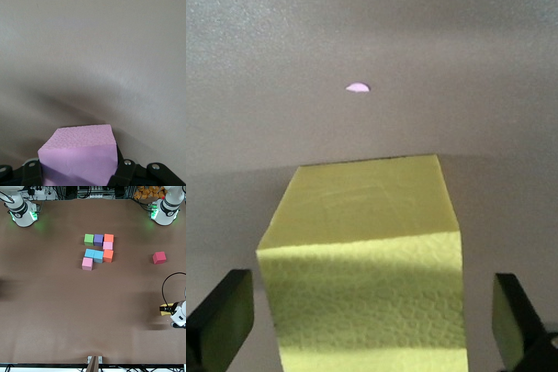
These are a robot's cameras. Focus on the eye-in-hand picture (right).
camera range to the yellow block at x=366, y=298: 12.9 centimeters.
